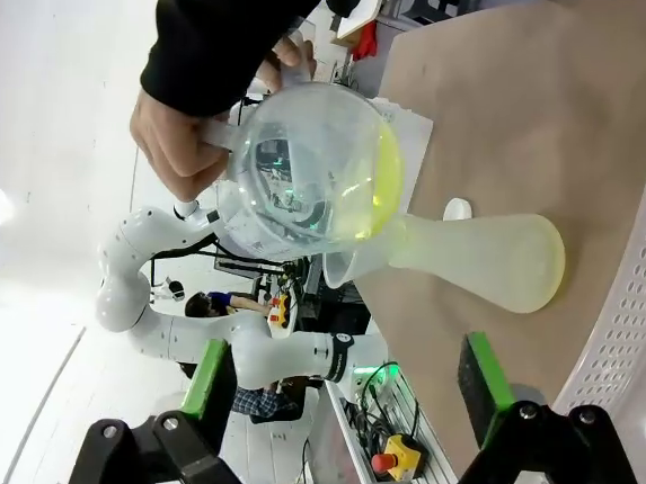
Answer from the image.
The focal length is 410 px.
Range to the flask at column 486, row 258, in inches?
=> Around 13.2 inches.
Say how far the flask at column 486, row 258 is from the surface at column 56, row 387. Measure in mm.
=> Estimated: 3485 millimetres.
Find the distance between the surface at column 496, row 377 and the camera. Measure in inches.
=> Its depth is about 4.2 inches.
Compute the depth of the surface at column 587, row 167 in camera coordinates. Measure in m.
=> About 0.332 metres.
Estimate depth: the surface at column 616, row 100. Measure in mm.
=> Roughly 298 millimetres.
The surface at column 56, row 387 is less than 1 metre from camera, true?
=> No
